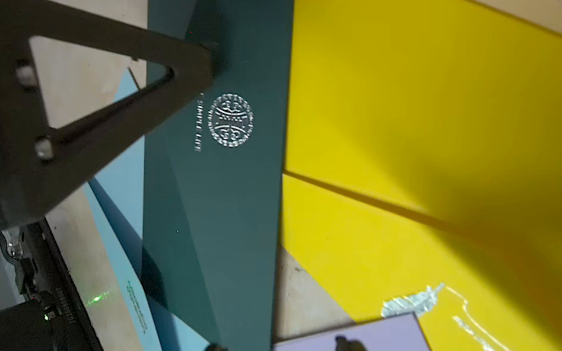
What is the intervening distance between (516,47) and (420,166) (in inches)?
1.65

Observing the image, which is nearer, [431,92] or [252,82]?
[431,92]

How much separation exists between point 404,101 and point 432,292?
0.057 metres

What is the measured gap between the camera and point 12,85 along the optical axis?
111 millimetres

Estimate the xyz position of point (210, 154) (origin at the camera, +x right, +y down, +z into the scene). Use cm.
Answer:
(-3.3, -1.0, 19.1)

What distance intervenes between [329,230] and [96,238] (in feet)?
0.702

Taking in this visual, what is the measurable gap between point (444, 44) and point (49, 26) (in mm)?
117

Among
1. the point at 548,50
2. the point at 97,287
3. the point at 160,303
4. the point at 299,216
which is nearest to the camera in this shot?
the point at 548,50

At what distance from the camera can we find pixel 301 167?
160 mm

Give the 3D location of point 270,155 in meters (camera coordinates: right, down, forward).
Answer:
(-0.004, -0.009, 0.166)

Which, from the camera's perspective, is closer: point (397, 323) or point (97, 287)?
point (397, 323)

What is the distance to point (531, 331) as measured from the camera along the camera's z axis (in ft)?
0.369

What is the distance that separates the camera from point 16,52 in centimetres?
11.0

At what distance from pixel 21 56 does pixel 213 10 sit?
0.303ft

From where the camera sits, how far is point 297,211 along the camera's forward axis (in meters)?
0.164

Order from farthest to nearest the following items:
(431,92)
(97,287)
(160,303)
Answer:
(97,287) > (160,303) > (431,92)

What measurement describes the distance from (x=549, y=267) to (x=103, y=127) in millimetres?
141

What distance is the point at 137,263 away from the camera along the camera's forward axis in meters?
0.259

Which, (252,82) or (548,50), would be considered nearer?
(548,50)

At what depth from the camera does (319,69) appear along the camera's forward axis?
148 mm

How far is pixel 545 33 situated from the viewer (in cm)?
10.1

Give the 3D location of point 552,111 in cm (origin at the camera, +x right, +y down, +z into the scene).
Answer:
(7.1, -1.6, 10.3)

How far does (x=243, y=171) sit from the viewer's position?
0.584 ft
